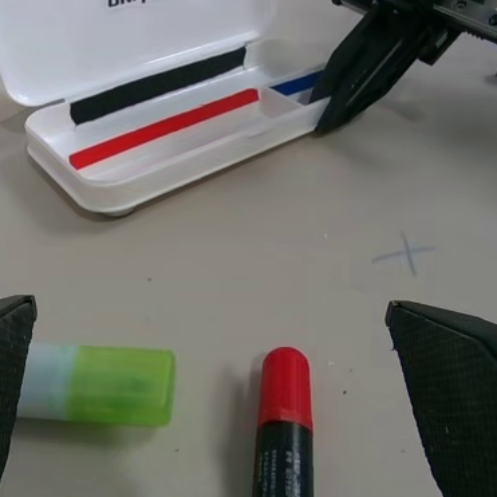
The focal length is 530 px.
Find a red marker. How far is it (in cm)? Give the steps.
Location: (283, 476)
Edge pixels: (253, 474), (312, 474)
Span in pixels = 312 − 253 = 59 px
Physical span ≈ 1.7 cm
Depth = focal length × physical span ÷ span in pixels = 530 × 1.7 ÷ 59 = 15.3 cm
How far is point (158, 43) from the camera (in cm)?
31.3
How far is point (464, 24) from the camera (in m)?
0.262
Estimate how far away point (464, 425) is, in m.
0.078
